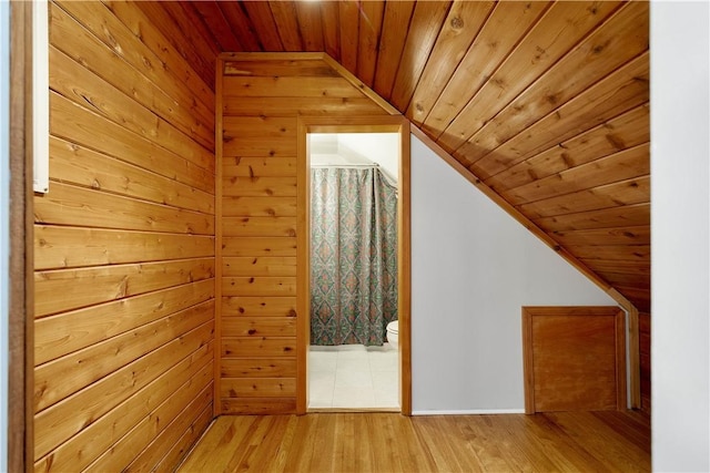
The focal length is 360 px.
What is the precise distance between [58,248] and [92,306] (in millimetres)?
244

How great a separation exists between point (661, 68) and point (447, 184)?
1.90 metres

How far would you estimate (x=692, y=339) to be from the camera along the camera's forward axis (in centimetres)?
44

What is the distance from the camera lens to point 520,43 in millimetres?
1226

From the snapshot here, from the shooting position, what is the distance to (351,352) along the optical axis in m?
3.62

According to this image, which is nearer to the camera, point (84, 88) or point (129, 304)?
point (84, 88)

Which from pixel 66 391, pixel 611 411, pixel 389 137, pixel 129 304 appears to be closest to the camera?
pixel 66 391

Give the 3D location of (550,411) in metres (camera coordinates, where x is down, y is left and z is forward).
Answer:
(1.12, -1.25, 2.32)

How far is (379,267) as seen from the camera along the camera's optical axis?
375cm

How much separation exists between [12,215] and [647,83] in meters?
1.63

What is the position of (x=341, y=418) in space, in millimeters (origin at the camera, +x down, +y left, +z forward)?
(1130, 86, 2256)

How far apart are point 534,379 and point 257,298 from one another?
6.07ft

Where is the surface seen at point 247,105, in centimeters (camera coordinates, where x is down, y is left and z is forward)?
(-84, 69, 233)

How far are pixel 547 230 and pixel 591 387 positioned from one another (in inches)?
41.4

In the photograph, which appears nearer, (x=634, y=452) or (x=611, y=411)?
(x=634, y=452)

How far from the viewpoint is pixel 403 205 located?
2326 mm

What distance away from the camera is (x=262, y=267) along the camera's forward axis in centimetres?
233

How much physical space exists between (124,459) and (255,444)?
0.73 m

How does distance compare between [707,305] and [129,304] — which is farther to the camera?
[129,304]

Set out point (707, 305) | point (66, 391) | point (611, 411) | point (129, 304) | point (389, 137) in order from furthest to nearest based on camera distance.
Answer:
point (389, 137), point (611, 411), point (129, 304), point (66, 391), point (707, 305)

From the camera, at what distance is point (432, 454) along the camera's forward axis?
6.15ft

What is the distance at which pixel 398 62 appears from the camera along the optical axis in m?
1.81

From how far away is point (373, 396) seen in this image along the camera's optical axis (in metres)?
2.61
